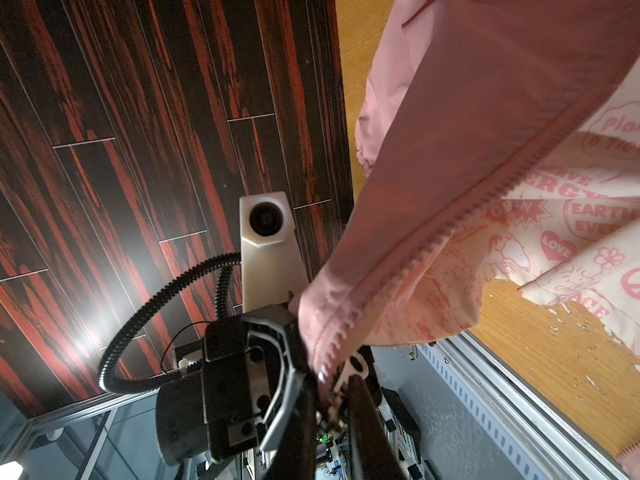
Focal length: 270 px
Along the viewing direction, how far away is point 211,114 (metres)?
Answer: 0.610 metres
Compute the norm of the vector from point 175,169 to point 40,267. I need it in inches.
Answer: 14.0 inches
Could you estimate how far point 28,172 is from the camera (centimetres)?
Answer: 55.6 centimetres
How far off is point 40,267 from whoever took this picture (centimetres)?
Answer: 61.9 centimetres
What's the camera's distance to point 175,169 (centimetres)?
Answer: 62.8 centimetres
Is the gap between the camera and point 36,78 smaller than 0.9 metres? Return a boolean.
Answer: true
